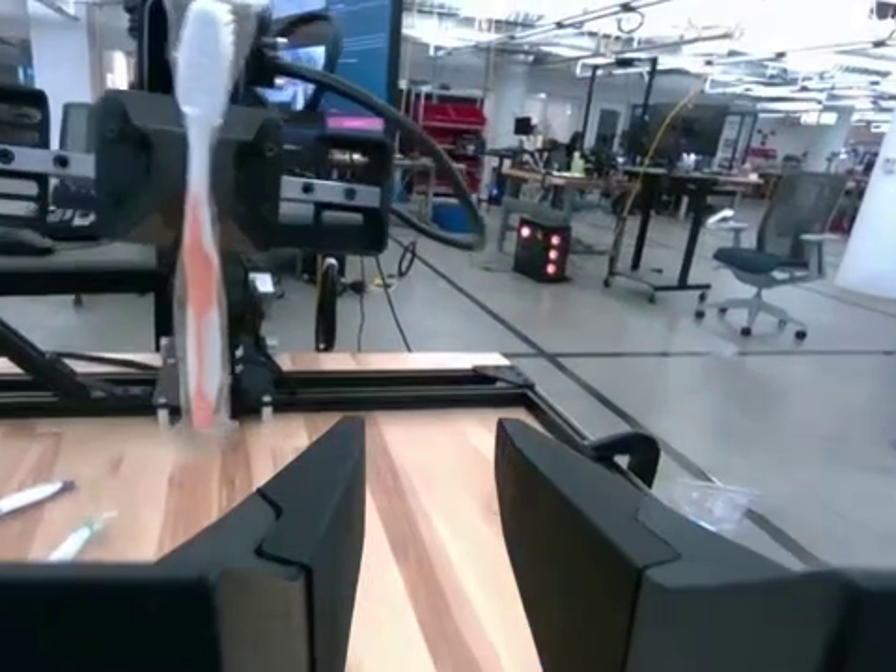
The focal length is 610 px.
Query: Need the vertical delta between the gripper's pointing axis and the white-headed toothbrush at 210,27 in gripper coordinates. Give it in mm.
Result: 75 mm up
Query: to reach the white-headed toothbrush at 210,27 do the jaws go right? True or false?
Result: false
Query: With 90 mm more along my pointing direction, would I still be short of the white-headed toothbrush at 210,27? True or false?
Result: false
